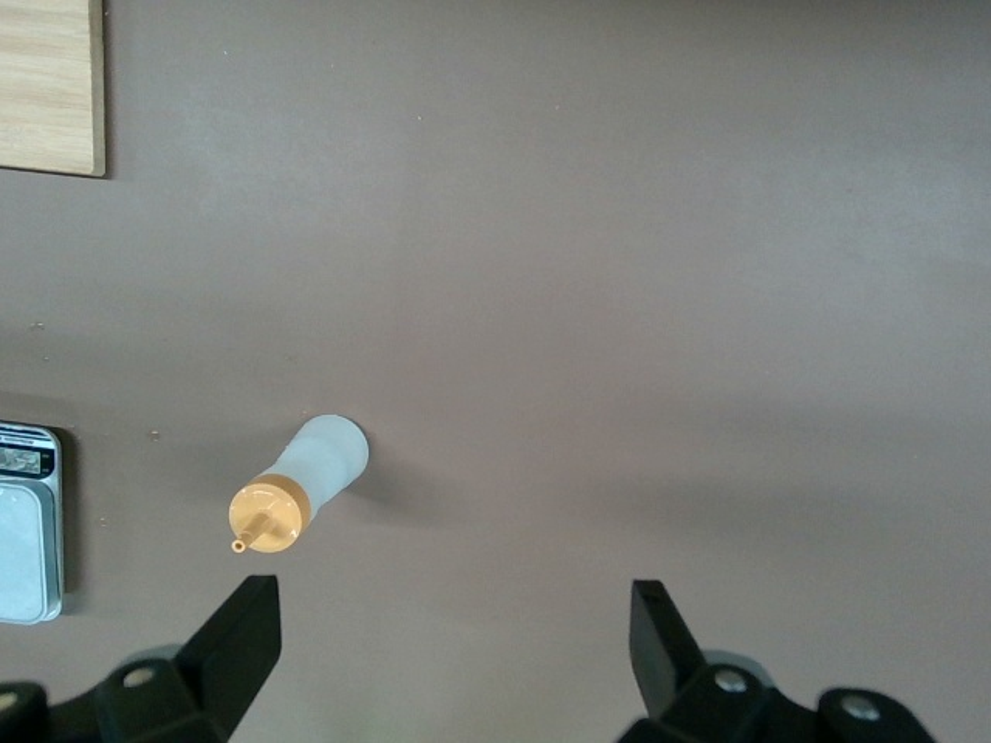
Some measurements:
What is the Euclidean distance from the gripper fingertips to the bottle?
A) 152.3 cm B) 73.4 cm C) 17.1 cm D) 35.4 cm
Answer: D
